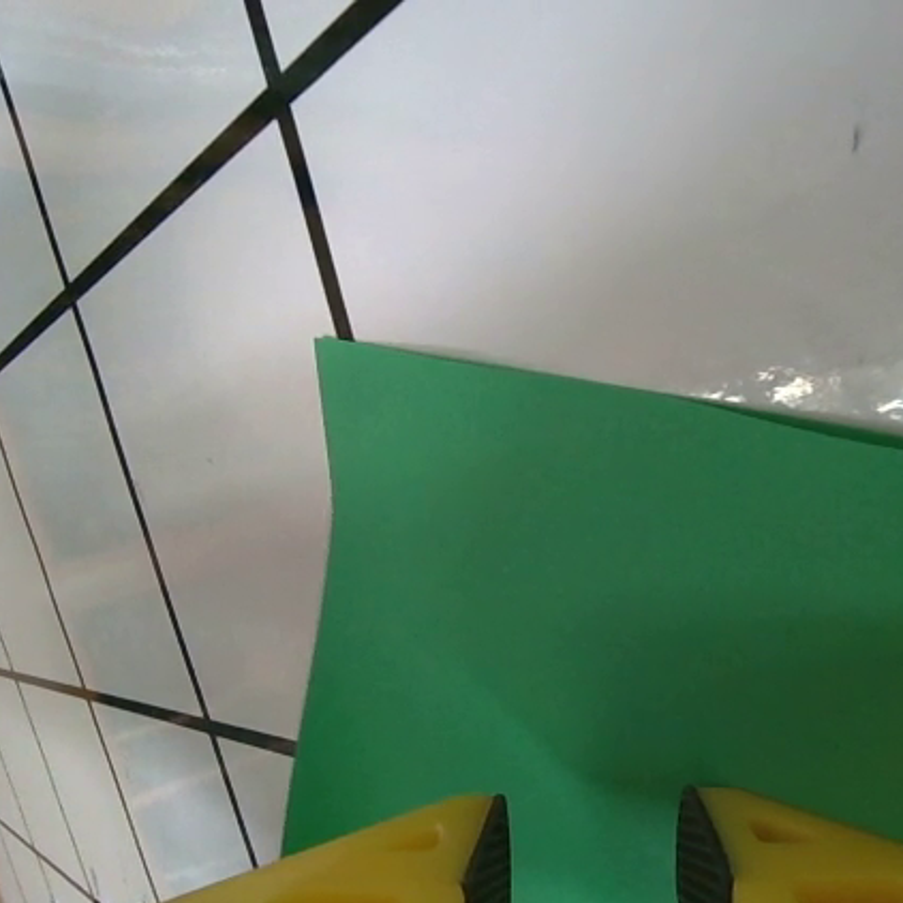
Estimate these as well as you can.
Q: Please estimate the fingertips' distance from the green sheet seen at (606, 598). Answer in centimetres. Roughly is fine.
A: ~3 centimeters
